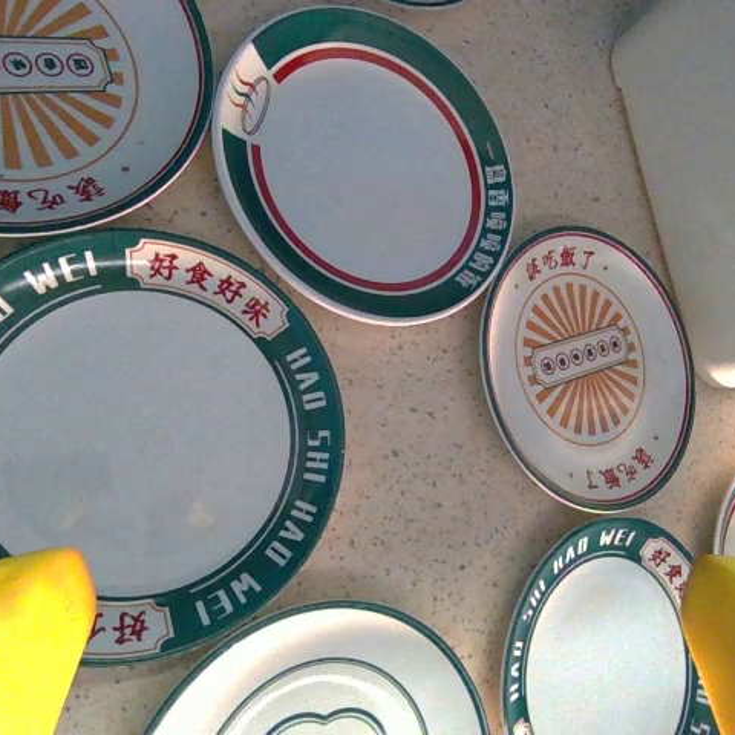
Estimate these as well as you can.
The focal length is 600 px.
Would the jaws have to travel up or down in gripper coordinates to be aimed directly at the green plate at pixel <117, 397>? down
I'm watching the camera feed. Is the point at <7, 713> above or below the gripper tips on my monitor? below
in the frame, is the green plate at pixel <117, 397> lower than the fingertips no
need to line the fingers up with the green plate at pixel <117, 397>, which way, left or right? left
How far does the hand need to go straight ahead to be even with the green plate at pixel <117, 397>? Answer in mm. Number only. 155
